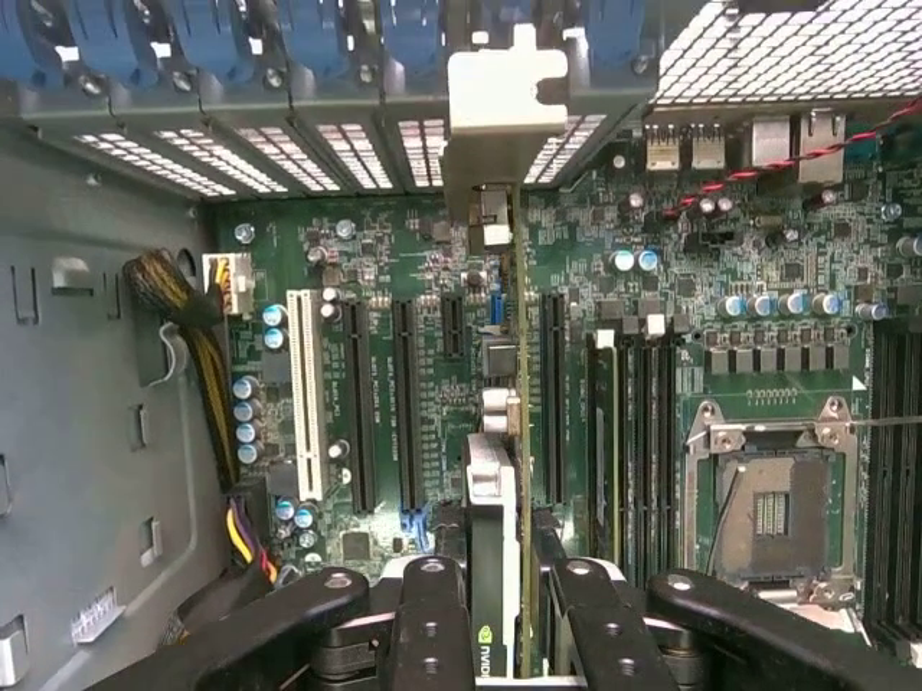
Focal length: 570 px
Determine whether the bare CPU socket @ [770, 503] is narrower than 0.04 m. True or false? False.
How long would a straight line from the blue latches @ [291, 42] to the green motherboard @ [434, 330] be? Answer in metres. Roughly 0.140 m in a straight line.
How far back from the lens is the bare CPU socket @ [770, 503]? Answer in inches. Roughly 9.7 in.
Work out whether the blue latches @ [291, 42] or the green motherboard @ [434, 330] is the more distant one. The green motherboard, it's more distant.
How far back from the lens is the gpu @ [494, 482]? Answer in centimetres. The depth is 13.7 cm.
